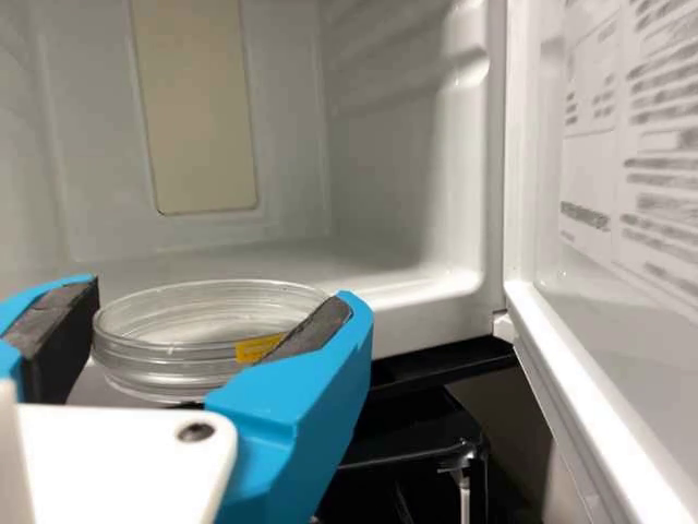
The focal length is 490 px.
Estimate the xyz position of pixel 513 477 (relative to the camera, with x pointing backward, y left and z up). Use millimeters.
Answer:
(-336, -112, -147)

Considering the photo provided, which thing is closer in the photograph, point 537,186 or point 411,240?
point 537,186

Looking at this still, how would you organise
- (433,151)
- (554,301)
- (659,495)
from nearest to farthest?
(659,495) → (554,301) → (433,151)

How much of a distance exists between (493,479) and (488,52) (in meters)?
0.274

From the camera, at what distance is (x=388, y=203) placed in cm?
36.2

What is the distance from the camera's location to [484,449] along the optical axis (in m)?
0.255

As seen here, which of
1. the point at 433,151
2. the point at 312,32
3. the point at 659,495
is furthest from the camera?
the point at 312,32

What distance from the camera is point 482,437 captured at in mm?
257

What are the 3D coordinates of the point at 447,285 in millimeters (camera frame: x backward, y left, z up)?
(-274, -55, -14)

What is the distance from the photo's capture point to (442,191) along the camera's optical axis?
0.293m

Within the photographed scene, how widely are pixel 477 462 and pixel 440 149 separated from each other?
17.4 cm

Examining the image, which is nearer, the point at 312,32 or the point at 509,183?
the point at 509,183

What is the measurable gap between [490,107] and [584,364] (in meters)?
0.143

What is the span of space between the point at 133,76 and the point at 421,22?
231mm

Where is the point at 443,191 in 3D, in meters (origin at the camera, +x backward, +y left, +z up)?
(-0.292, -0.056, 0.041)

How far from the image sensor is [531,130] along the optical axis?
238 mm

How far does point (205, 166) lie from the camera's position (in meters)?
0.428

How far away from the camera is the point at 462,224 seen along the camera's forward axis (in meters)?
0.276

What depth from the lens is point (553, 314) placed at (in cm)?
20.8

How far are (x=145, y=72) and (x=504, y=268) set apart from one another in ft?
1.046

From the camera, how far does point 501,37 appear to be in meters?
0.246

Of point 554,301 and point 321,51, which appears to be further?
point 321,51

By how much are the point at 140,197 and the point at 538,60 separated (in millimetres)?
315
